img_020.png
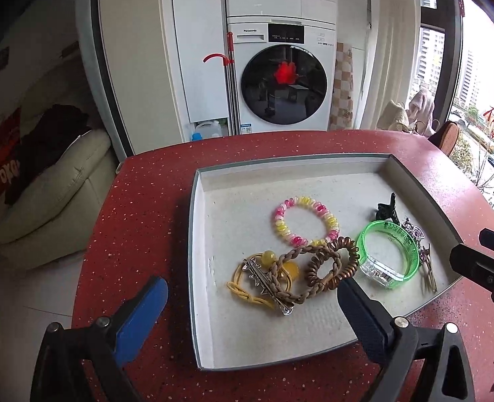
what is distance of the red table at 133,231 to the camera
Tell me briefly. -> Estimated at 22.7 cm.
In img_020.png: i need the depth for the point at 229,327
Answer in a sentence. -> I'd estimate 14.2 cm.
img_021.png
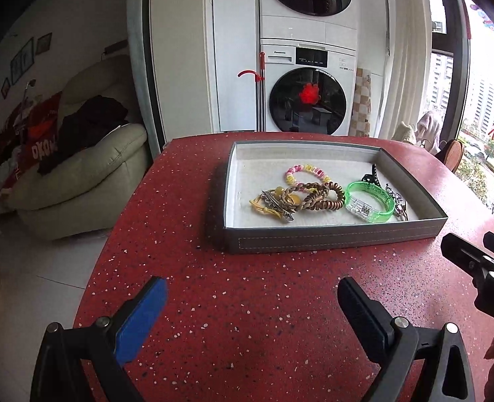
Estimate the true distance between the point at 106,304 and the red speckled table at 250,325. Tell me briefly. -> Around 14.7 cm, point to point.
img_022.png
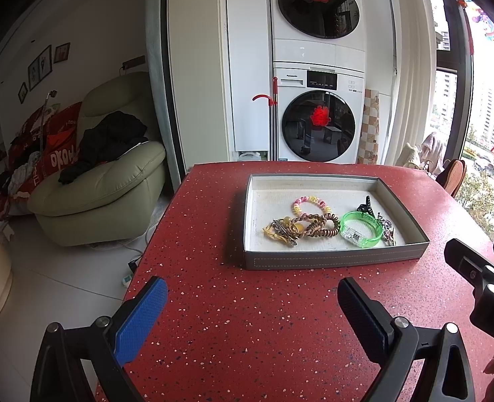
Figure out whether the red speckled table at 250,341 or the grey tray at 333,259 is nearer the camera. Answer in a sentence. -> That would be the red speckled table.
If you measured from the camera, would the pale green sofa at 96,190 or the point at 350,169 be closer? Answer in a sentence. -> The nearer one is the point at 350,169.
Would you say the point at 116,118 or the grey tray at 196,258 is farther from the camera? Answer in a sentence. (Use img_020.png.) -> The point at 116,118 is the farther one.
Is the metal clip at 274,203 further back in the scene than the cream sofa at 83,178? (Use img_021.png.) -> nope
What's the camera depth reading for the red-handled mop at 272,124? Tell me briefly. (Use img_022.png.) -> 106.1 cm, roughly.
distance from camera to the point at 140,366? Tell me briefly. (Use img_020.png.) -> Somewhere near 11.5 cm.
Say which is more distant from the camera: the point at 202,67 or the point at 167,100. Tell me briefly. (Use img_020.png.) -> The point at 202,67.
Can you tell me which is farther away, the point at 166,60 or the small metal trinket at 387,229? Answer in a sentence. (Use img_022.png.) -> The point at 166,60 is the farther one.
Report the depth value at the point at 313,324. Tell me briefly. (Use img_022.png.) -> 18.7 cm or so.
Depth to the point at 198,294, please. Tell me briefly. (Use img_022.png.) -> Approximately 23.3 cm.
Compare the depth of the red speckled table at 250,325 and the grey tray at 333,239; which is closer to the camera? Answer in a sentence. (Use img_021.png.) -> That would be the red speckled table.
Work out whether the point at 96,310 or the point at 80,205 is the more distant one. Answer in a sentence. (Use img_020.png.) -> The point at 80,205 is the more distant one.
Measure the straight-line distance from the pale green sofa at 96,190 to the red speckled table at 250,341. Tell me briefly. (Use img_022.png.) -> 95.0 cm
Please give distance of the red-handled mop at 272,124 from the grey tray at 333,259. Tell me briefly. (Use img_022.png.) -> Approximately 95.8 cm.
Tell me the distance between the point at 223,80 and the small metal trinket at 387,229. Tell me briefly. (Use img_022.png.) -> Looks like 92.0 cm.
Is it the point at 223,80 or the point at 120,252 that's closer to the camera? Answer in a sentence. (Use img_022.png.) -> That's the point at 223,80.
